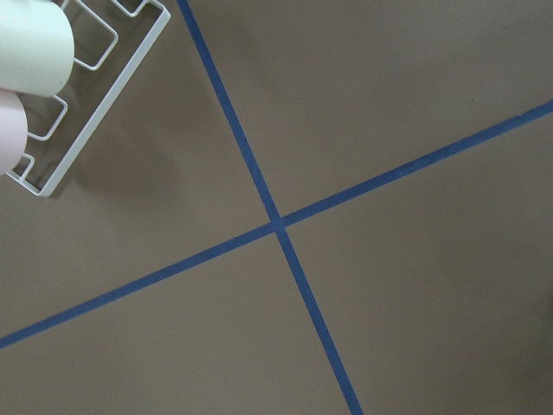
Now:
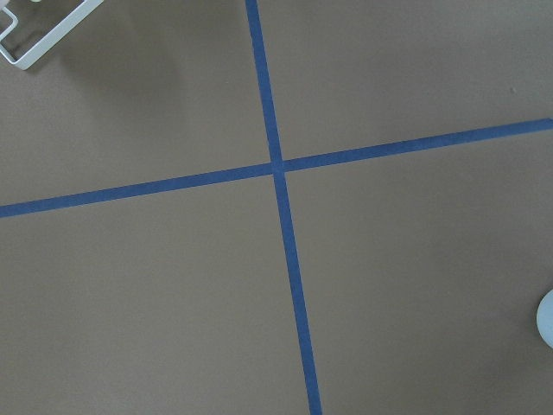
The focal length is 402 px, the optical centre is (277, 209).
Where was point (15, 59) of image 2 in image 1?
[39, 189]
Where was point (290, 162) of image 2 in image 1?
[287, 217]
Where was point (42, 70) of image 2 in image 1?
[63, 192]
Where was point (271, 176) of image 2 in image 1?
[274, 234]
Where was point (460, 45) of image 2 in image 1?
[413, 74]
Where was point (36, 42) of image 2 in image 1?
[53, 171]
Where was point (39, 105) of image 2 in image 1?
[66, 222]
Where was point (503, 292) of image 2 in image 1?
[518, 289]
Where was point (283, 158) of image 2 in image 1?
[281, 215]
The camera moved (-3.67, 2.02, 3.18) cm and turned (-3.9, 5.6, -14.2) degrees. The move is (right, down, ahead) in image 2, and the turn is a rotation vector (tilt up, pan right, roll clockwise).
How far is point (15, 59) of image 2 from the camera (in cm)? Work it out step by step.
In image 1: (39, 189)
Lens distortion: small
Without the rotation = (39, 189) rotated by (3.9, -5.6, 14.2) degrees = (-3, 92)
Disparity in y = 92 - 59 = 33 px
Pixels from centre = 92 - 209 = -117 px
Depth = (focal length * move down - pixels from centre * move ahead) / disparity = (402 * 2.02 - (-117) * 3.18) / 33 = (812.04 - (-372.06)) / 33 = 1184.1 / 33 = 35.9 cm
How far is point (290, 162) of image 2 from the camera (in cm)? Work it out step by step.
In image 1: (287, 217)
Lens distortion: small
Without the rotation = (287, 217) rotated by (3.9, -5.6, 14.2) degrees = (249, 187)
Disparity in x = 249 - 290 = -41 px
Pixels from centre = 249 - 277 = -28 px
Depth = (focal length * move right - pixels from centre * move ahead) / disparity = (402 * (-3.67) - (-28) * 3.18) / (-41) = (-1475.34 - (-89.04)) / (-41) = -1386.3 / (-41) = 33.8 cm
